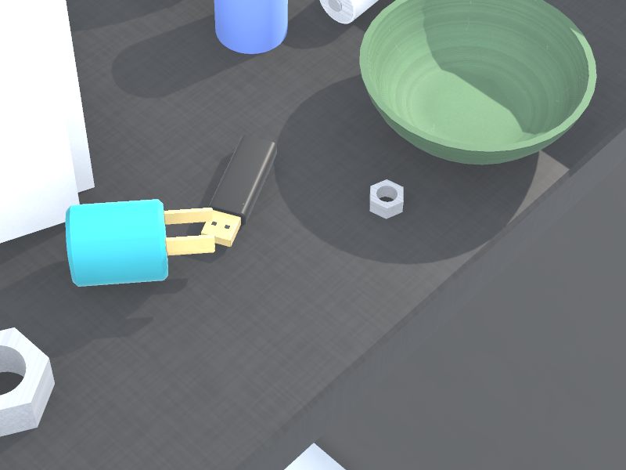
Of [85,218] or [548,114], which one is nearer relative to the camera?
[85,218]

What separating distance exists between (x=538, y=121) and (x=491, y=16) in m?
0.052

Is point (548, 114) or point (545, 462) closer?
point (548, 114)

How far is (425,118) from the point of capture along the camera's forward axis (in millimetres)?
589

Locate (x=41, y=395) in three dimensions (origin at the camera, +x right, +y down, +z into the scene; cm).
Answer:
(-9.4, 5.6, 49.8)

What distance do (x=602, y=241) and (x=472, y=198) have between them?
1.450 ft

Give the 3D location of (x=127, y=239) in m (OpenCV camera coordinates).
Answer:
(-0.067, 0.002, 0.515)

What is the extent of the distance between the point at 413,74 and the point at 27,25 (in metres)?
0.188

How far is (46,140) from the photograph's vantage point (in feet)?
1.691

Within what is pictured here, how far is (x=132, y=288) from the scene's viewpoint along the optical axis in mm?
538

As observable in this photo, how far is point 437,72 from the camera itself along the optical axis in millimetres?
605

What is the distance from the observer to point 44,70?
48.9 cm

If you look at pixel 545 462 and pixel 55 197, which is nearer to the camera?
pixel 55 197

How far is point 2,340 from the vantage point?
502mm

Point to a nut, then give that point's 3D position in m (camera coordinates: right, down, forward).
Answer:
(389, 192), at (0.030, -0.017, 0.566)

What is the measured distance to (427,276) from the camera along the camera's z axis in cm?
54.4

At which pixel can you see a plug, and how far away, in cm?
(128, 240), 51.6 cm

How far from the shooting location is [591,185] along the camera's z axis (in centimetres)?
60.7

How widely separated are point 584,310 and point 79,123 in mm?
597
